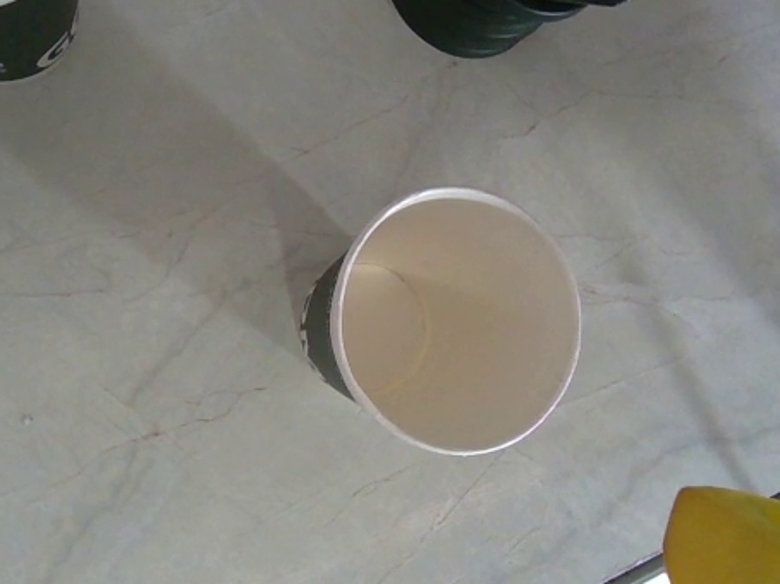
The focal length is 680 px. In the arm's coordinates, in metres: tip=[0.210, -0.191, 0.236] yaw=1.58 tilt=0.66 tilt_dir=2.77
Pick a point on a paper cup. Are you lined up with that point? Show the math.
Paper cup: pixel (445, 320)
Spot straight below the gripper: (189, 423)
Offset right in the image ~ 0.114 m
Offset up in the image ~ 0.045 m
Image right, in the arm's axes = (cos(yaw), sin(yaw)) = (cos(1.58), sin(1.58)) = (-0.009, 1.000)
Image up, in the arm's axes = (-sin(yaw), cos(yaw)) = (-1.000, -0.009)
Move = offset right * image right + offset up * image up = 0.114 * (-0.009, 1.000) + 0.045 * (-1.000, -0.009) = (-0.046, 0.114) m
Goal = tip + move = (0.210, -0.191) + (-0.046, 0.114) = (0.164, -0.077) m
Distance to move = sqrt((-0.046)**2 + 0.114**2) = 0.123 m
Lined up (within 0.02 m)? 0.123 >= 0.02, so no
